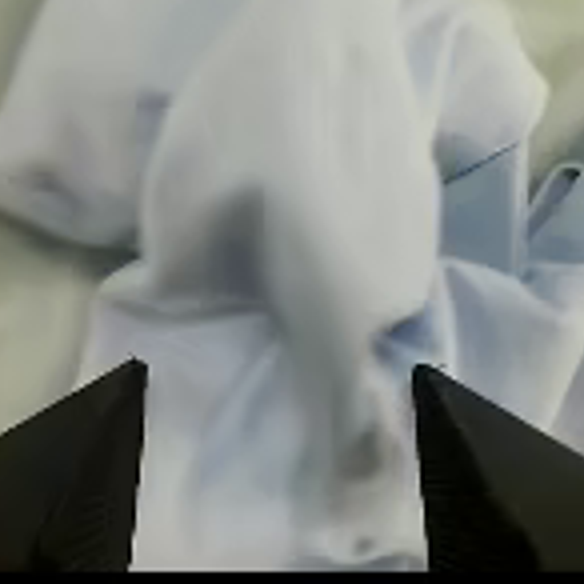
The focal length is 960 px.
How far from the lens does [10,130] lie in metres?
0.185

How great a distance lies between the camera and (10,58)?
0.186m

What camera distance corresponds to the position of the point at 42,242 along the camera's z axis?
200 millimetres

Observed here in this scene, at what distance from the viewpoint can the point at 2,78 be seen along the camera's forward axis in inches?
7.34

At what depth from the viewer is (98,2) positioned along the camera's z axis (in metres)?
0.189

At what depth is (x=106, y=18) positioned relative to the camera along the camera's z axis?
0.191 meters

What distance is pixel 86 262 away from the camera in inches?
8.14

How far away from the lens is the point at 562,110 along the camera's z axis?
28.2cm

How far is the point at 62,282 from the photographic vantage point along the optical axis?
205 millimetres
